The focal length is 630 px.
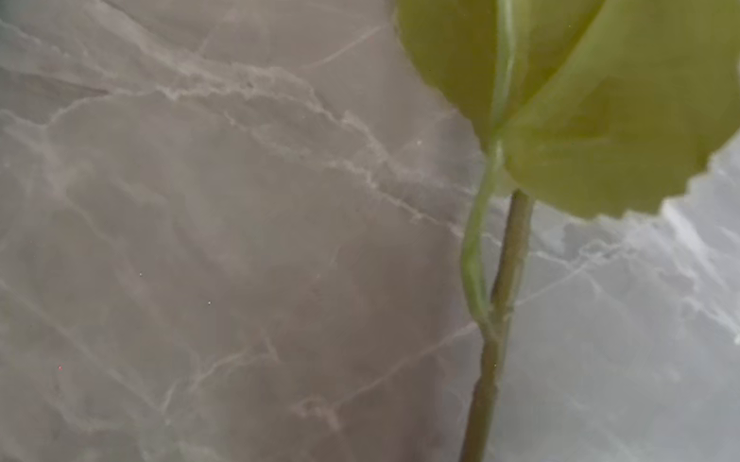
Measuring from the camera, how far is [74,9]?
0.126 meters

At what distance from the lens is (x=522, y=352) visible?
12.3cm

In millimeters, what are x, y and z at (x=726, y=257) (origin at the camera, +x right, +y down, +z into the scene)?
(72, 5, 121)

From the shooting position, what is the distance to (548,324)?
4.84 inches

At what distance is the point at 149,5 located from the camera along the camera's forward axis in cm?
12.5

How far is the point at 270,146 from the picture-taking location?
0.125 meters

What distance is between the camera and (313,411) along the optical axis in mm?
125

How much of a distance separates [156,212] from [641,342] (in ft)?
0.314

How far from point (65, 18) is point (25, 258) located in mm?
43

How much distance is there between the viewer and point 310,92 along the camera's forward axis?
0.408ft

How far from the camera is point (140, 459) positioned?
126 millimetres

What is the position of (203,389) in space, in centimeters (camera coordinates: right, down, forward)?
(-2.9, 2.6, 12.6)

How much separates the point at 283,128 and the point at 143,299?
0.039 m

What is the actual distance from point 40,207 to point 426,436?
8.2 centimetres

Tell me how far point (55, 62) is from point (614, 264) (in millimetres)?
113

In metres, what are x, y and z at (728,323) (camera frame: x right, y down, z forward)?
(0.072, 0.017, 0.122)

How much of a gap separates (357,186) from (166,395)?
0.049m

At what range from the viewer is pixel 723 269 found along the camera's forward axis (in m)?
0.121
